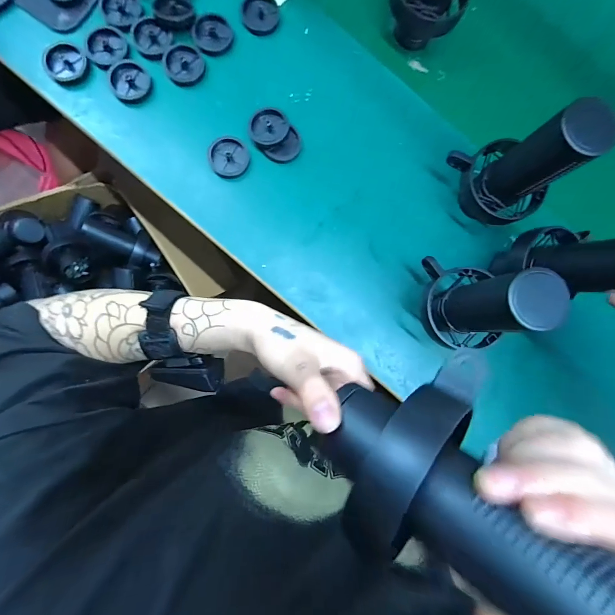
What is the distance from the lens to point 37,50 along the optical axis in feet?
1.353

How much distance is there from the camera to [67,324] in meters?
0.262

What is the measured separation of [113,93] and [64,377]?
390 mm

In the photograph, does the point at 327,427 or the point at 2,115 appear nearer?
the point at 327,427

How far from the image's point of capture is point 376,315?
42.3 centimetres

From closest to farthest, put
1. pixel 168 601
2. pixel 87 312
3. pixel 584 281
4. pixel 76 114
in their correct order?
pixel 168 601, pixel 87 312, pixel 584 281, pixel 76 114

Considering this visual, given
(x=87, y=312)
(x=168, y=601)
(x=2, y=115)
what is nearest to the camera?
(x=168, y=601)

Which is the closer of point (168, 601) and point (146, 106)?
point (168, 601)

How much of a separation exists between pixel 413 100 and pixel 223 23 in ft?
0.914

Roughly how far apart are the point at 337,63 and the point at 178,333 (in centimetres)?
43.1

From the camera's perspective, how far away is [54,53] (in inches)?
16.06

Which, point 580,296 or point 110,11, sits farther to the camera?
point 110,11

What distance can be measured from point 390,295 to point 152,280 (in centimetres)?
56.4

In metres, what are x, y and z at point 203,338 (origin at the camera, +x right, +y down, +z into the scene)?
(-0.088, 0.026, 0.268)

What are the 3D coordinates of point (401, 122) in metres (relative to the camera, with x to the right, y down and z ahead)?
(0.130, -0.258, 0.443)

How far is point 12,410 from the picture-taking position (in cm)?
19.9

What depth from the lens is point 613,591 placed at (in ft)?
0.377

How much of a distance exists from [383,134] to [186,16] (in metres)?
0.306

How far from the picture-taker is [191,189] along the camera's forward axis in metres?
0.422

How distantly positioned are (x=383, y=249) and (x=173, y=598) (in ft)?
1.301

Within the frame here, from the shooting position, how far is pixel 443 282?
39.3cm

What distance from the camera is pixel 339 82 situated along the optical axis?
44.3cm

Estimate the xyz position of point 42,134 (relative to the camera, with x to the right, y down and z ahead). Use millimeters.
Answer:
(-686, -449, 823)
